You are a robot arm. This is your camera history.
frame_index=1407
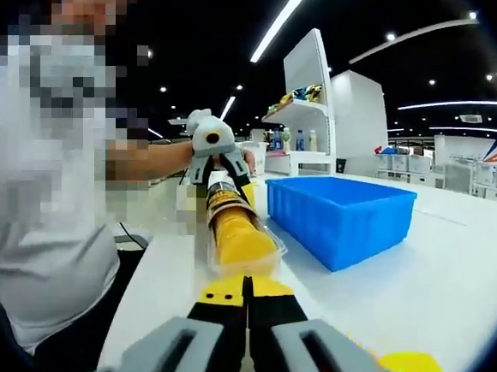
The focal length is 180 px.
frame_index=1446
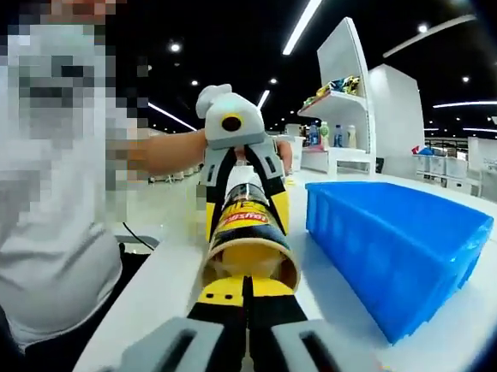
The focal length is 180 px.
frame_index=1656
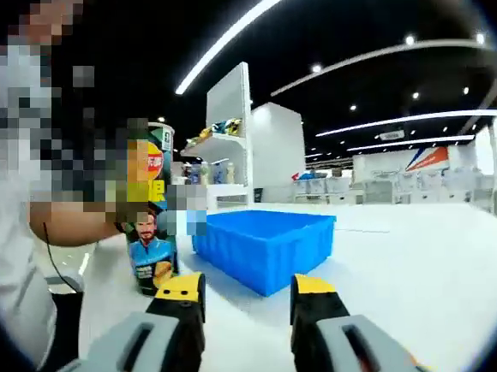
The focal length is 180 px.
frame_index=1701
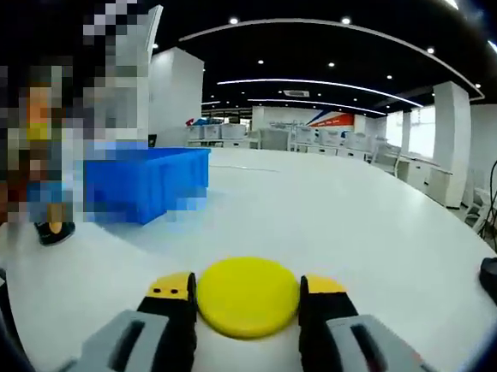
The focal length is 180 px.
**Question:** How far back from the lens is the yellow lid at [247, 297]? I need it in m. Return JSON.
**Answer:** {"estimate_m": 0.09}

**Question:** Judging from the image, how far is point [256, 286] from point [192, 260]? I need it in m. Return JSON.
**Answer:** {"estimate_m": 0.07}

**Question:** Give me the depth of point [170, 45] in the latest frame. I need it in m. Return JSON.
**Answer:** {"estimate_m": 2.42}

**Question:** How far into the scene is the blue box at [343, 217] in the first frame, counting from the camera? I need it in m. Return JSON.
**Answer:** {"estimate_m": 0.14}

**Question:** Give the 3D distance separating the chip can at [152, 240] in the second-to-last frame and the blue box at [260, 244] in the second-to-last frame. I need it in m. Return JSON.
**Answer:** {"estimate_m": 0.12}

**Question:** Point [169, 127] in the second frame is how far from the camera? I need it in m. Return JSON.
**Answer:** {"estimate_m": 4.77}

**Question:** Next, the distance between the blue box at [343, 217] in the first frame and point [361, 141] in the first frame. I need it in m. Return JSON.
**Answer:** {"estimate_m": 2.98}

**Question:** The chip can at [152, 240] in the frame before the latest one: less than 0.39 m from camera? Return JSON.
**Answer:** {"estimate": true}

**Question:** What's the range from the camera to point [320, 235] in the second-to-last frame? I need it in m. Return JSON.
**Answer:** {"estimate_m": 0.24}

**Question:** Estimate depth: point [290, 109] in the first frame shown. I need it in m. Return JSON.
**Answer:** {"estimate_m": 1.29}

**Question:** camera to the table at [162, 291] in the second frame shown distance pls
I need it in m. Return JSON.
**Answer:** {"estimate_m": 0.13}

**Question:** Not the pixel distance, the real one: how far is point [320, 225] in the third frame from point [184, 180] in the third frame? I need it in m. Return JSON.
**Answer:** {"estimate_m": 1.14}

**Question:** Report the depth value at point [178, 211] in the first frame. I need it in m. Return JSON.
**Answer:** {"estimate_m": 0.41}

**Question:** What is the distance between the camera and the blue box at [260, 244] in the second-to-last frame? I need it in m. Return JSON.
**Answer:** {"estimate_m": 0.18}

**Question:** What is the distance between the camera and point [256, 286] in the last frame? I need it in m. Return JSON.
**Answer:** {"estimate_m": 0.09}

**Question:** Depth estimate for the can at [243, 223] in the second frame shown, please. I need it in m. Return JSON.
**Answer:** {"estimate_m": 0.13}

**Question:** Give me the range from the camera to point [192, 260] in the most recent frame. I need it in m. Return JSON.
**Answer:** {"estimate_m": 0.14}

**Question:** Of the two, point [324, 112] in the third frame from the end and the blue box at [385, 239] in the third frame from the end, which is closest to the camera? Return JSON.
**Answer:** {"estimate": "blue box at [385, 239] in the third frame from the end"}

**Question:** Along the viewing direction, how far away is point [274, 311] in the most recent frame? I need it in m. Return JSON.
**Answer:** {"estimate_m": 0.08}

